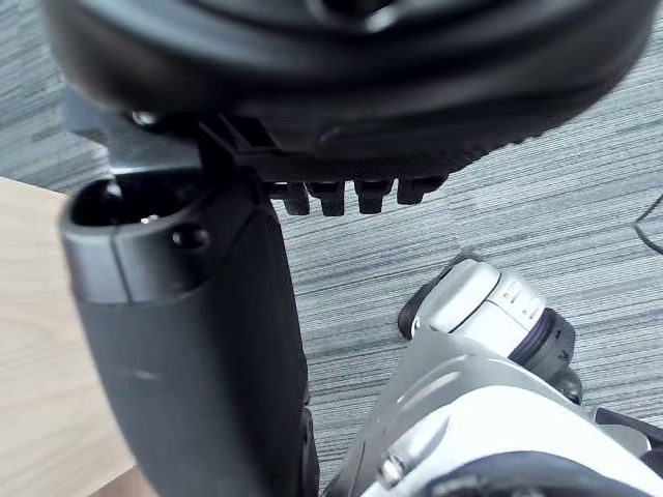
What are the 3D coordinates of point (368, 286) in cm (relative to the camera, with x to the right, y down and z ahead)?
(5.8, 6.5, 58.9)

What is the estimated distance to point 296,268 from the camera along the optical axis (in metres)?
0.619

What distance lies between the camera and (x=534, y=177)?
1.800 ft

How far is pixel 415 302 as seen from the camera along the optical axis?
0.559 m

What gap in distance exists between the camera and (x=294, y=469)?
79 millimetres

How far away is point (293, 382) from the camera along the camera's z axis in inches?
3.05

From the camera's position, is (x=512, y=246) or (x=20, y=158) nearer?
(x=512, y=246)

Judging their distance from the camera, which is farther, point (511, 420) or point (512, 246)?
point (512, 246)

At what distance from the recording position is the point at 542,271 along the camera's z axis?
20.97 inches

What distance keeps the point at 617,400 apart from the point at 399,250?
1.397 ft

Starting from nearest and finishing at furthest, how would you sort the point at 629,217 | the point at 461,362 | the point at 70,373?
the point at 461,362 → the point at 70,373 → the point at 629,217

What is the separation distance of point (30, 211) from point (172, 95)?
0.540 m

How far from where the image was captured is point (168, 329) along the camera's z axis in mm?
53

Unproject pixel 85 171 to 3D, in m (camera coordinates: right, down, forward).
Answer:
(-0.603, -0.192, 0.745)

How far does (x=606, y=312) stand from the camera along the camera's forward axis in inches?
20.05

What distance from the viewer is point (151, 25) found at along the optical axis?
41 mm

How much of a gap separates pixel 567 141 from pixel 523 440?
626mm

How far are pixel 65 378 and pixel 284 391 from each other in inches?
19.99

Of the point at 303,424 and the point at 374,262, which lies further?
the point at 374,262

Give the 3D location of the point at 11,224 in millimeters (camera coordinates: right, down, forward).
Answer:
(-415, -35, 392)

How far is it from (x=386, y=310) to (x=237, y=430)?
1.748 feet

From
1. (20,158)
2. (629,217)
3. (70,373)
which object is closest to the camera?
(70,373)

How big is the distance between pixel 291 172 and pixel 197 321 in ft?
0.127
